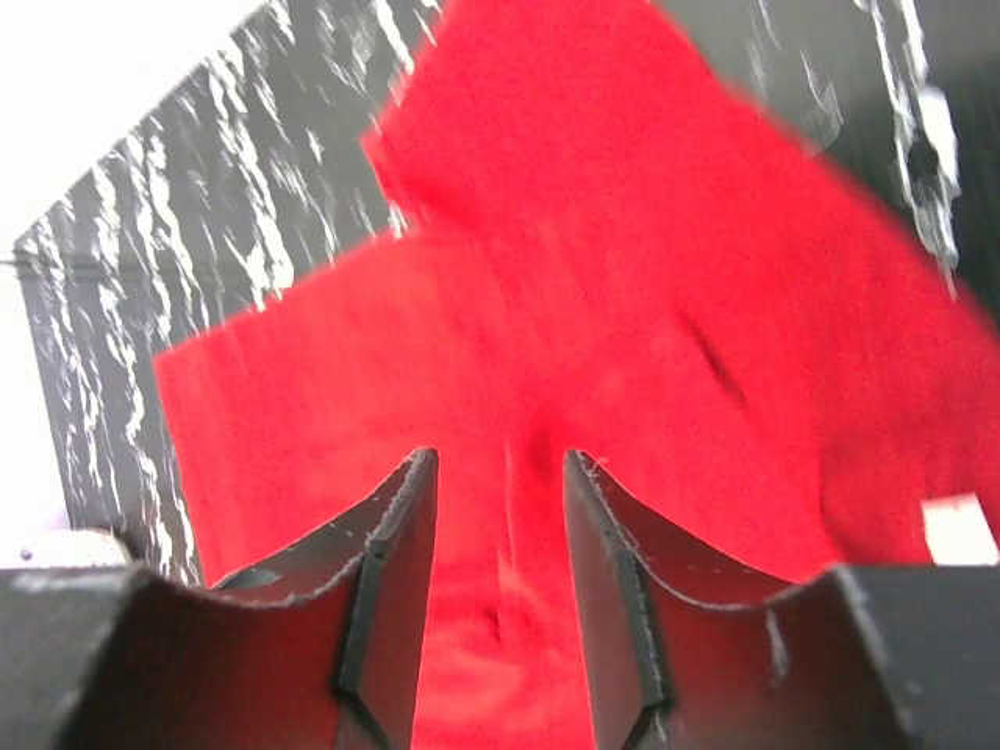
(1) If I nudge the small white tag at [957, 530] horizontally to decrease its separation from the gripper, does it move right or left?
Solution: left
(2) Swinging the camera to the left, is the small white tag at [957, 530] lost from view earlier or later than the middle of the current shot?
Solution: earlier
